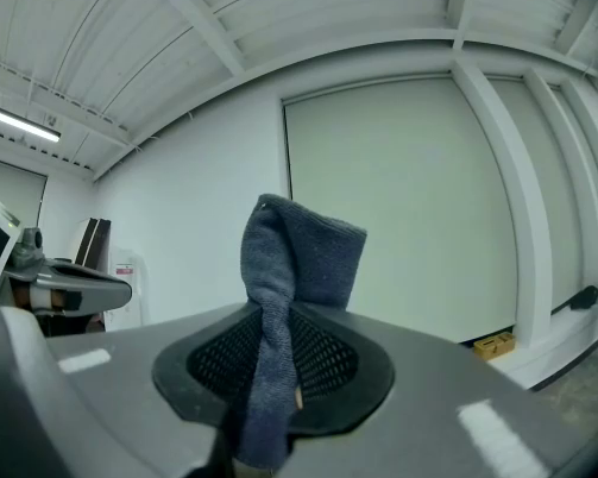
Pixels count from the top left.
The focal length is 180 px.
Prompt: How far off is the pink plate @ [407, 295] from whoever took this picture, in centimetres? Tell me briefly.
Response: I can't see the pink plate here.

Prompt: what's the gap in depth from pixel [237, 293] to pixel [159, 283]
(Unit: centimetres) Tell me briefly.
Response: I'd say 21.5 cm.

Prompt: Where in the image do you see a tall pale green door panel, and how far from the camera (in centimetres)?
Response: [404, 213], 103.0 cm

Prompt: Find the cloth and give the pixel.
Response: [281, 307]

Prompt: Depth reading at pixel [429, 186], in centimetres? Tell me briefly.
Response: Approximately 98.3 cm.

